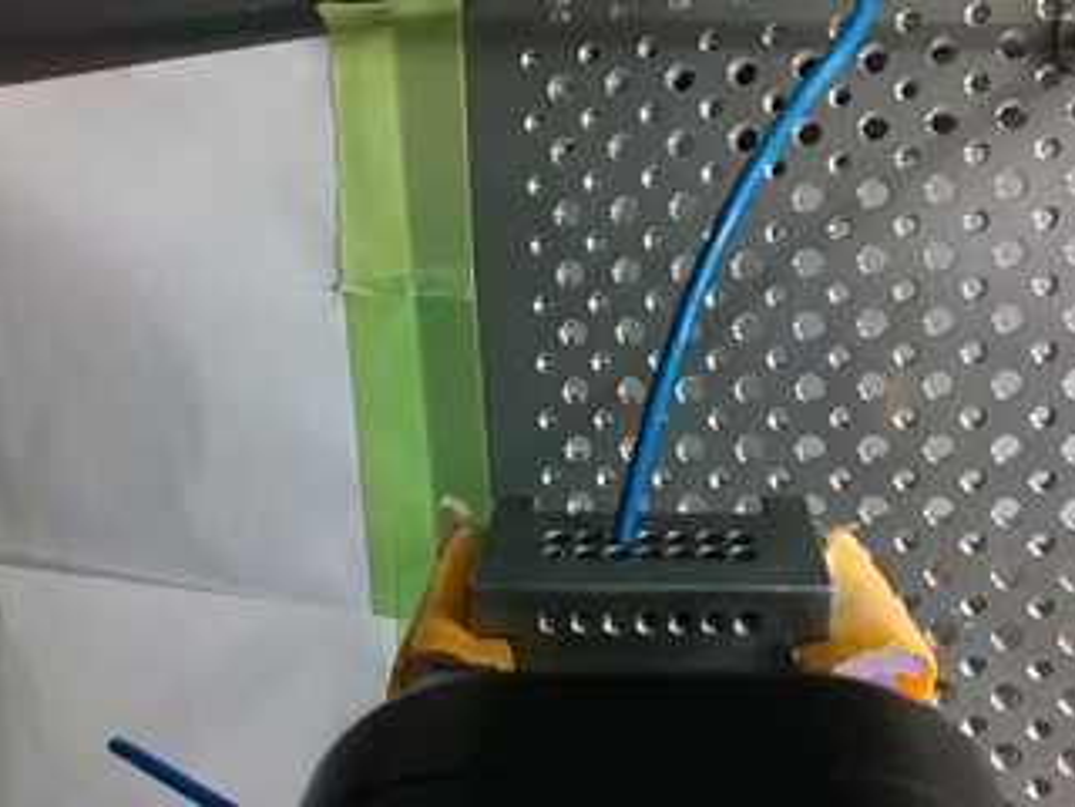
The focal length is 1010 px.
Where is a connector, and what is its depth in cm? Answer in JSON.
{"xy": [650, 583], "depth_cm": 12.1}
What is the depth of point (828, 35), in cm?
31.2
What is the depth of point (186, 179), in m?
0.377
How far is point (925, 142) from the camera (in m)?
0.309
